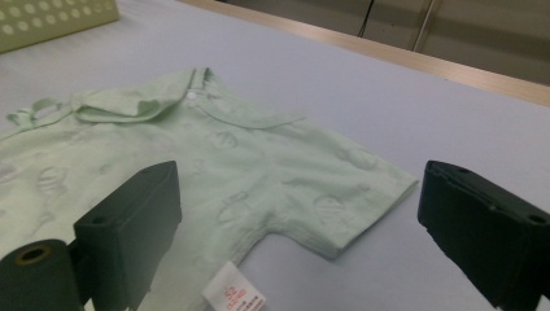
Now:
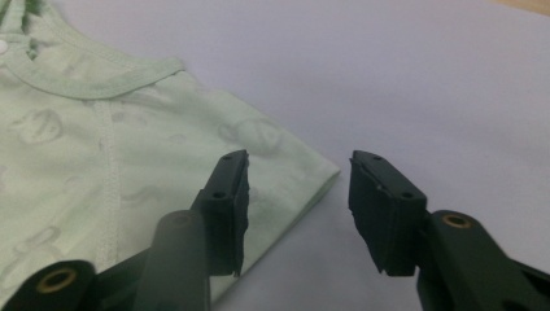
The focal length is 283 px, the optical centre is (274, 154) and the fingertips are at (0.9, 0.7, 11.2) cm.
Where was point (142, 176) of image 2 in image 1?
[292, 172]
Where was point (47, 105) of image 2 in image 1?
[224, 129]
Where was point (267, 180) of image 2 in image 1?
[372, 181]
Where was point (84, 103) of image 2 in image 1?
[247, 130]
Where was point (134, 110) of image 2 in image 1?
[278, 137]
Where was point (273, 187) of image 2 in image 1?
[377, 184]
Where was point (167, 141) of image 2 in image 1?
[304, 155]
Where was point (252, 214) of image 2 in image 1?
[368, 197]
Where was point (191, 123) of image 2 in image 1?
[316, 147]
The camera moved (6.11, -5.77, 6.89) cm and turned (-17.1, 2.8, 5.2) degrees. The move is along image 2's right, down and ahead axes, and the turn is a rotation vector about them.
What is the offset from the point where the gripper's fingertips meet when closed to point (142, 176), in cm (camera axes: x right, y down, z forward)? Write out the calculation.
In image 1: (292, 172)
Lens distortion: small
Without the rotation = (292, 172) rotated by (17.1, -2.8, -5.2) degrees = (276, 85)
Parallax in x = 276 − 142 = 134 px
Pixels from centre = 276 − 274 = 2 px
Depth = (focal length × move right − pixels from centre × move ahead) / parallax = (283 × 6.11 − 2 × 6.89) / 134 = (1729.13 − 13.78) / 134 = 1715.35 / 134 = 12.8 cm
Right of the camera = (x − centre x) × depth / focal length = (142 − 274) × 12.8 / 283 = -6.0 cm
Down from the camera = (y − centre y) × depth / focal length = (176 − 154) × 12.8 / 283 = 1.0 cm
From the fingertips = (right, down, depth) − fingertips = (-6.0, 1.0, 12.8) − (0.9, 0.7, 11.2) = (-6.9, 0.3, 1.6) cm
Would the fingertips close on that exact spot? no
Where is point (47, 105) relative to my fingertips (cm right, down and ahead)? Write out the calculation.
In image 1: (224, 129)
Lens distortion: small
Without the rotation = (224, 129) rotated by (17.1, -2.8, -5.2) degrees = (199, 44)
Parallax in x = 199 − 47 = 152 px
Pixels from centre = 199 − 274 = -75 px
Depth = (focal length × move right − pixels from centre × move ahead) / parallax = (283 × 6.11 − (-75) × 6.89) / 152 = (1729.13 − (-516.75)) / 152 = 2245.88 / 152 = 14.8 cm
Right of the camera = (x − centre x) × depth / focal length = (47 − 274) × 14.8 / 283 = -11.9 cm
Down from the camera = (y − centre y) × depth / focal length = (105 − 154) × 14.8 / 283 = -2.6 cm
From the fingertips = (right, down, depth) − fingertips = (-11.9, -2.6, 14.8) − (0.9, 0.7, 11.2) = (-12.8, -3.3, 3.6) cm
Would the fingertips close on that exact spot? no
